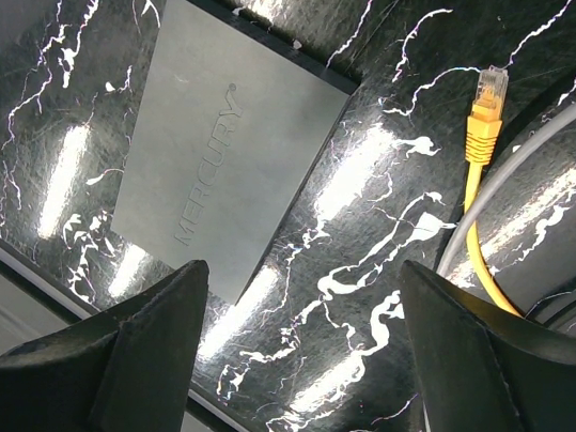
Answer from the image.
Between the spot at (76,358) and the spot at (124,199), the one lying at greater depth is the spot at (124,199).
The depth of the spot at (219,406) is 15 inches.
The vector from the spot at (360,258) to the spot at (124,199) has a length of 6 inches.
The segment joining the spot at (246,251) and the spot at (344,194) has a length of 3 inches.
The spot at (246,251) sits 10 inches from the camera.
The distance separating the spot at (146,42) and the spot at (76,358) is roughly 9 inches.
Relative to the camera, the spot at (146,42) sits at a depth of 9 inches.
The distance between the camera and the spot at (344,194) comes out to 10 inches.
